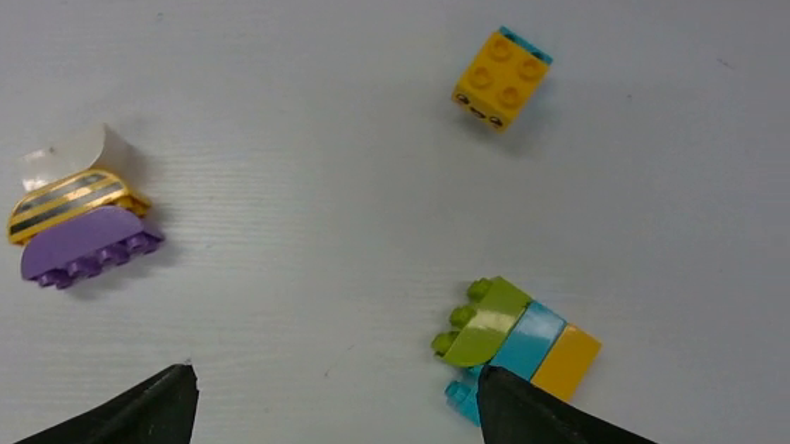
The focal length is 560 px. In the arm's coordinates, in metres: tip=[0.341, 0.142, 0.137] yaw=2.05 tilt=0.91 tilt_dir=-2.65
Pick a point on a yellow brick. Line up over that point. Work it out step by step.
Yellow brick: at (559, 374)
Spot straight below the gripper: (343, 356)
Offset right in the picture ≈ 0.098 m
Offset up in the picture ≈ -0.007 m
Picture right, in the arm's axes = (cos(yaw), sin(yaw)) = (cos(2.05), sin(2.05)) = (-0.461, 0.887)
Picture up, in the arm's axes = (-sin(yaw), cos(yaw)) = (-0.887, -0.461)
Move = offset right * picture right + offset up * picture up = 0.098 * (-0.461, 0.887) + (-0.007) * (-0.887, -0.461) = (-0.039, 0.090) m
New position = tip + move = (0.341, 0.142) + (-0.039, 0.090) = (0.302, 0.232) m
Distance to move = sqrt((-0.039)^2 + 0.090^2) = 0.098 m
Lined up before moving (within 0.02 m)? 0.098 >= 0.02, so no
